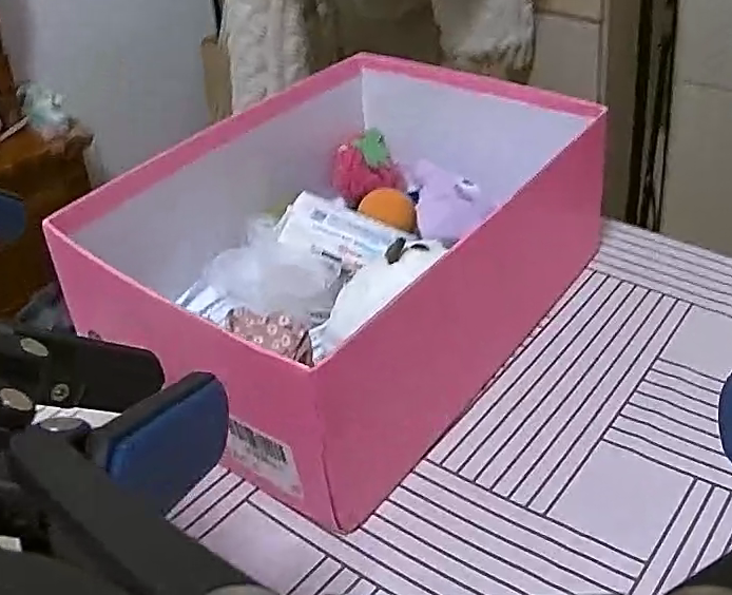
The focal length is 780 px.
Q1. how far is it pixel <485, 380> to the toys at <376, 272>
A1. Close to 3.5 inches.

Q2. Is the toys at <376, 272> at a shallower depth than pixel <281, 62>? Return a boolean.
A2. True

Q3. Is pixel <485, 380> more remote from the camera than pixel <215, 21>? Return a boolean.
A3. False

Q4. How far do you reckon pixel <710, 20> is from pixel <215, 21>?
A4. Estimated: 41.9 inches.

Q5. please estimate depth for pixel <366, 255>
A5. Pixel <366, 255> sits about 18.4 inches away.

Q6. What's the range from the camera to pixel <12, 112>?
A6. It's roughly 45.5 inches from the lens.

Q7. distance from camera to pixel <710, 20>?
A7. 41.3 inches or so.

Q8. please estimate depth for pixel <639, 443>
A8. Estimated at 15.5 inches.

